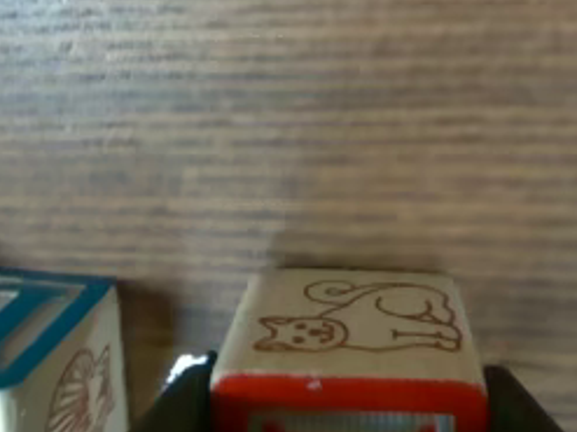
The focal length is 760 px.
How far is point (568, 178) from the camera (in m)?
0.102
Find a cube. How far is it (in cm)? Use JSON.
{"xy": [346, 386], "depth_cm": 8.1}
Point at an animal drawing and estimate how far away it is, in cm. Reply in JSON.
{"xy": [384, 316], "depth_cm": 9.6}
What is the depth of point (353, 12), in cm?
10.0
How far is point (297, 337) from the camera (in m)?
0.090
